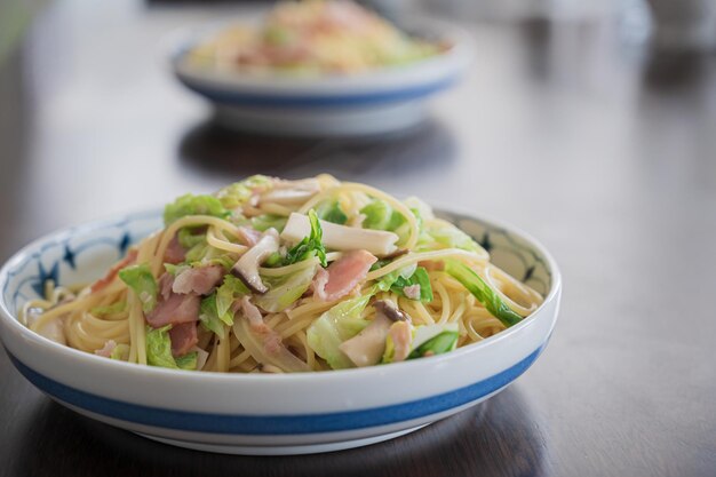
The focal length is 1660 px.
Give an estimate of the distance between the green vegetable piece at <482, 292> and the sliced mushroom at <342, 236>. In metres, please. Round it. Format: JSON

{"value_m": 0.06}

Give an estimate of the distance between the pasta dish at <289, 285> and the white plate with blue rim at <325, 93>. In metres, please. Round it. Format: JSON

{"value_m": 0.50}

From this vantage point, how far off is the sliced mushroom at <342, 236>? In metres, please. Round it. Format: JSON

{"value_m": 0.70}

